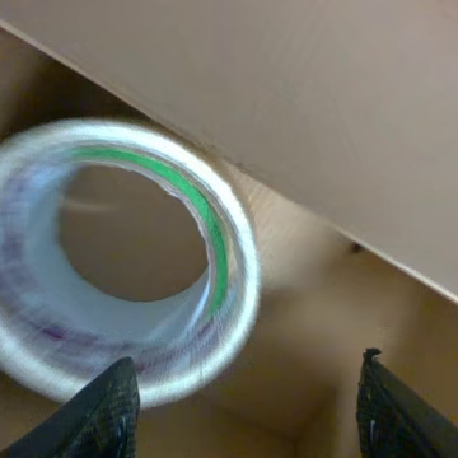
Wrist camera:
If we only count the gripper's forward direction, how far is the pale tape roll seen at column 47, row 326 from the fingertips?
0.058 m
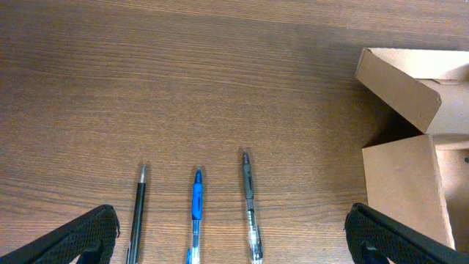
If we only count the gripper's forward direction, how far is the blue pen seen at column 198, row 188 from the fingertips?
0.150 m
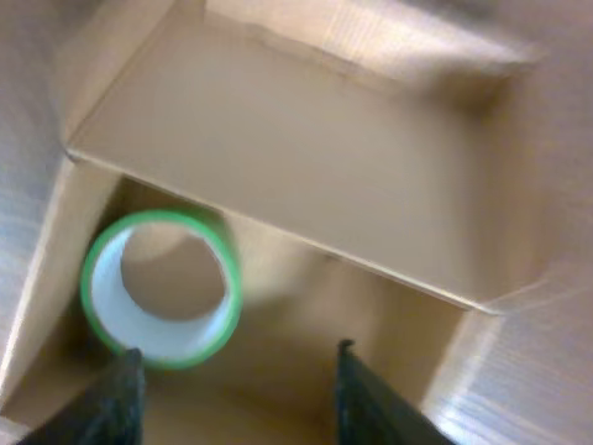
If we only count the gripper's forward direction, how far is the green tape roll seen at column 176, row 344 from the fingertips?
0.116 m
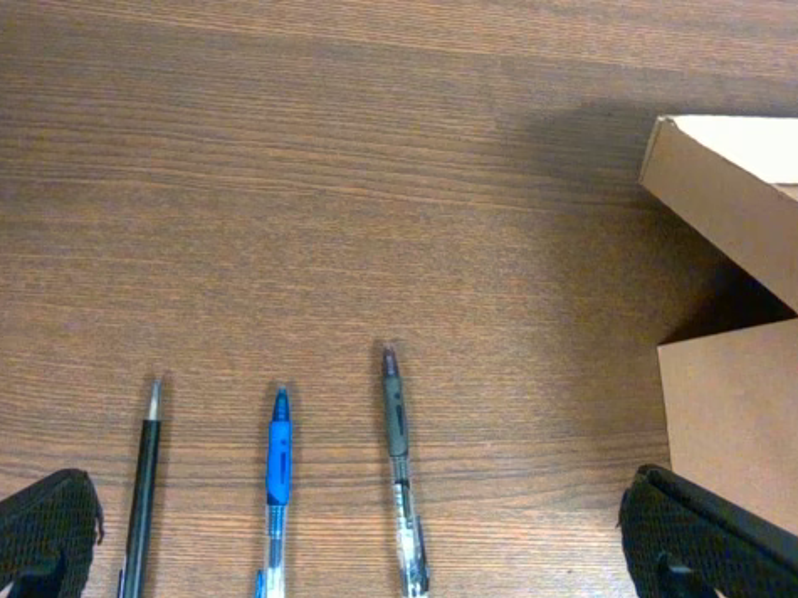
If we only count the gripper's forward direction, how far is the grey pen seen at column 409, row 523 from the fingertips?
0.130 m
